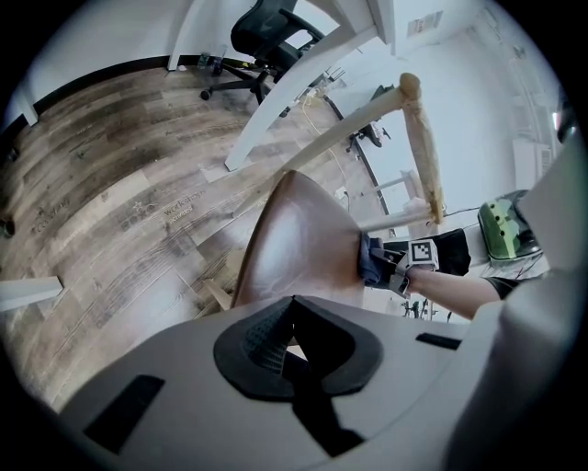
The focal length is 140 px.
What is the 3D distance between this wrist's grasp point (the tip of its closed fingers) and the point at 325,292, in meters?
0.184

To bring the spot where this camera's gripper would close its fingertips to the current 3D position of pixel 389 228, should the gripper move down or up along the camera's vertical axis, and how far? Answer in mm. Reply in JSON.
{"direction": "up", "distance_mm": 63}

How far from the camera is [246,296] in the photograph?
17.1 cm

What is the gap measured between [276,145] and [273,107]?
1.849 ft

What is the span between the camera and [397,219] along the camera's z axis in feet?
1.228

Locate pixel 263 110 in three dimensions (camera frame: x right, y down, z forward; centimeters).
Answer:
(-8.9, -38.0, 35.2)

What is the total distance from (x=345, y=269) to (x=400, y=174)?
272.5 cm

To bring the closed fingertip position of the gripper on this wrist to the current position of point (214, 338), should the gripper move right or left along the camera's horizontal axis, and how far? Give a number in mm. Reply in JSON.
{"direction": "left", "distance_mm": 45}

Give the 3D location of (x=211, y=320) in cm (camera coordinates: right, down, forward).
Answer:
(-4.7, 5.3, 6.7)

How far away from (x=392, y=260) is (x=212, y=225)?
64.6 centimetres

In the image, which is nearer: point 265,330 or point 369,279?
point 265,330

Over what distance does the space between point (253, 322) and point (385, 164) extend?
9.691ft

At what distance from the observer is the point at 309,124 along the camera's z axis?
1.241 meters

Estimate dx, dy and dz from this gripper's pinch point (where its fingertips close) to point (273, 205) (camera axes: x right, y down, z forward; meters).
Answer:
(-0.039, -0.097, 0.122)

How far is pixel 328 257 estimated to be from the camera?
29.4 cm

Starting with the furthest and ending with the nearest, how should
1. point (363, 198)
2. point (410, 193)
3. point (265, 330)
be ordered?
point (363, 198)
point (410, 193)
point (265, 330)

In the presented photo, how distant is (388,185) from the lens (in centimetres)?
157.2

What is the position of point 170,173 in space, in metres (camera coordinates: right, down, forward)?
(-0.491, -0.236, 0.433)

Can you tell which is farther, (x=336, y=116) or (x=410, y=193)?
(x=336, y=116)

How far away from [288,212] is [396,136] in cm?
277.6

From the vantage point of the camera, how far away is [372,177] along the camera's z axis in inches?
93.11

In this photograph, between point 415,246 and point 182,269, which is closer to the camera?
point 415,246

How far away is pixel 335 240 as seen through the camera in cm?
32.5

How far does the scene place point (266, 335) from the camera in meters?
0.074

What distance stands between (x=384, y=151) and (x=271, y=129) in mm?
2217

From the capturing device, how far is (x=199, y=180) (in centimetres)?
51.4

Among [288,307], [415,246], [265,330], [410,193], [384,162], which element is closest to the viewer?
[265,330]
